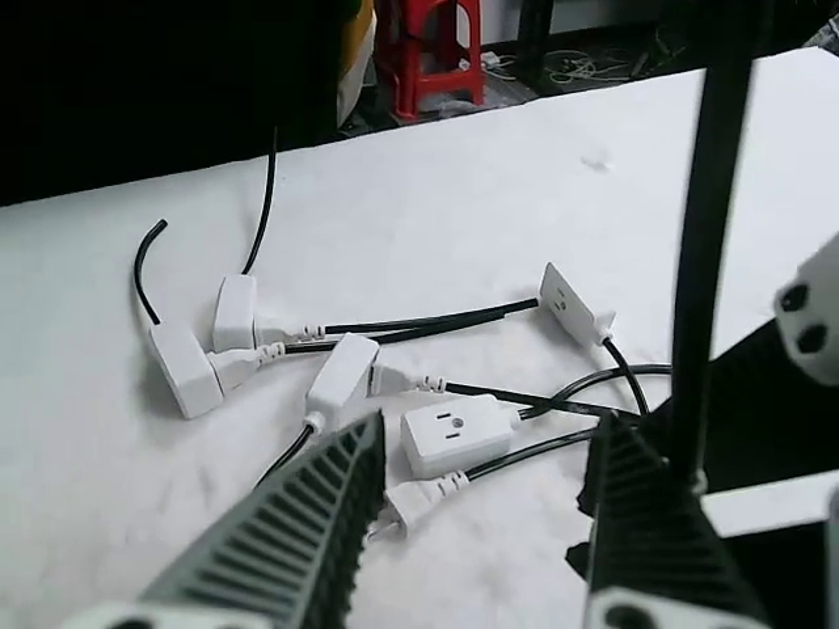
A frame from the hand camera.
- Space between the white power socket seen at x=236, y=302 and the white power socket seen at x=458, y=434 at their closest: 93 mm
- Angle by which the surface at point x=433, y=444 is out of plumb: 87°
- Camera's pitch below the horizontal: 45°
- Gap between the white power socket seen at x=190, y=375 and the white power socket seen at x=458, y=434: 95 mm
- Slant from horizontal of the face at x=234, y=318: 5°
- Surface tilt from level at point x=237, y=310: 6°
